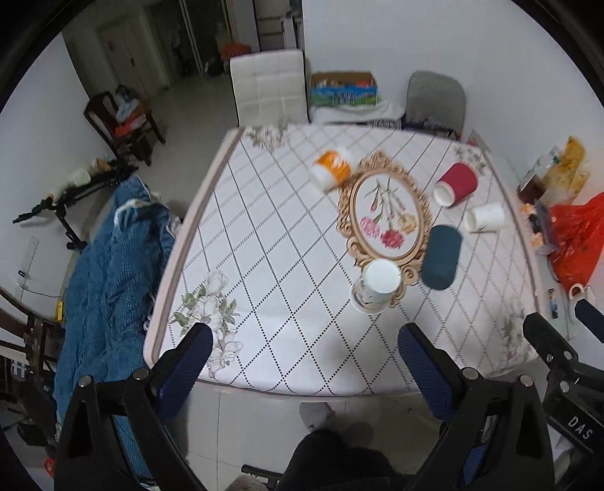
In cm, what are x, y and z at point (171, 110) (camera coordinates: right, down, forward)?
(-180.6, -199.6, 232.2)

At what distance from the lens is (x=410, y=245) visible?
418 millimetres

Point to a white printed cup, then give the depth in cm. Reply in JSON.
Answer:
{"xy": [373, 284], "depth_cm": 30.1}

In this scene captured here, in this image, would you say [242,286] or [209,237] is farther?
[209,237]

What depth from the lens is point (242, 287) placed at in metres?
0.398

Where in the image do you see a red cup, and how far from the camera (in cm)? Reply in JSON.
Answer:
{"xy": [455, 184], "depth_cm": 41.2}

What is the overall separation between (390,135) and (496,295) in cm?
51.8

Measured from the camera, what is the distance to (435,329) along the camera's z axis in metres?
0.341

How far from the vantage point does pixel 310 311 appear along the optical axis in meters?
0.373

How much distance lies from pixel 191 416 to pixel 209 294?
91.9 cm

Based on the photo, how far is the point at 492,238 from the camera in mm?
415

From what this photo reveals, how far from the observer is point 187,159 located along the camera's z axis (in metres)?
1.709

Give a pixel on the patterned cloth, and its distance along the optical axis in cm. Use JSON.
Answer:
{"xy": [286, 264], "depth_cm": 41.4}

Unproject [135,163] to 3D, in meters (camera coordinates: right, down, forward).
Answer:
(-1.739, -0.962, 1.785)

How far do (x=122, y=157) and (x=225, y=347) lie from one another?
2346 mm

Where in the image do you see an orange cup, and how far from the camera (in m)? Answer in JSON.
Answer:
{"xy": [331, 168], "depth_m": 0.435}

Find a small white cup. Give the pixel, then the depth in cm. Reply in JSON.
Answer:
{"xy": [484, 217], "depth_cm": 38.0}

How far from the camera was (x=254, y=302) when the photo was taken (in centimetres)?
38.4

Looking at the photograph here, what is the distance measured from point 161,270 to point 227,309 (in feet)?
2.045

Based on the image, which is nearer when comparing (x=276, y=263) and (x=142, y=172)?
(x=276, y=263)

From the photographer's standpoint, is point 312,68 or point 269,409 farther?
point 312,68

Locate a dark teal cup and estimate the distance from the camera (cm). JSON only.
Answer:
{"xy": [441, 257], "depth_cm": 33.9}

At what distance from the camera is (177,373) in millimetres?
70
